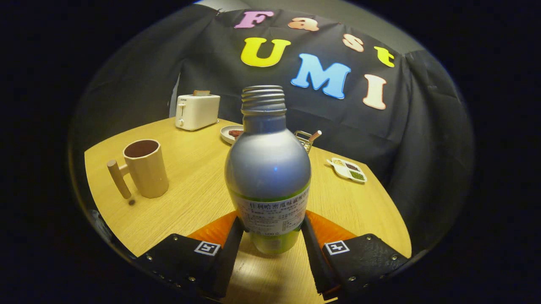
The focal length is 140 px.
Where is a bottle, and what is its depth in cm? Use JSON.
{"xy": [267, 161], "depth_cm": 7.5}
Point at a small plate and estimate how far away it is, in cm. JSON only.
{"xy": [230, 139], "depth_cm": 46.0}
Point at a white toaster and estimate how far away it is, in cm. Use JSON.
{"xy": [198, 106], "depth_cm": 47.5}
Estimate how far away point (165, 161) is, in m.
0.29
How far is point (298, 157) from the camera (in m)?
0.08
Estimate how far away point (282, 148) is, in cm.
7.9
